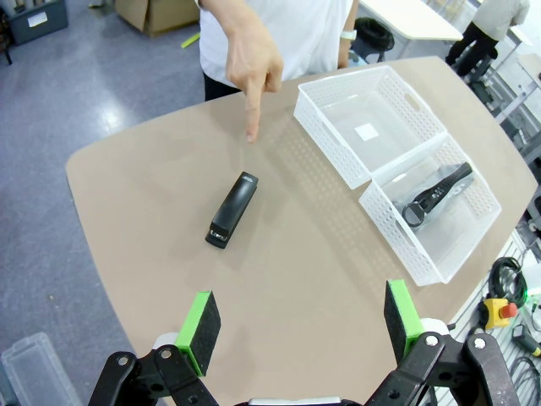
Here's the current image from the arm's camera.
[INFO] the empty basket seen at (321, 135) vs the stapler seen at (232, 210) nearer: The stapler.
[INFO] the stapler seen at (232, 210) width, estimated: 3.2 cm.
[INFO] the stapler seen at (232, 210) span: 11.9 cm.
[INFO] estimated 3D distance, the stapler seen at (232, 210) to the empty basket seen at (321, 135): 23.4 cm.
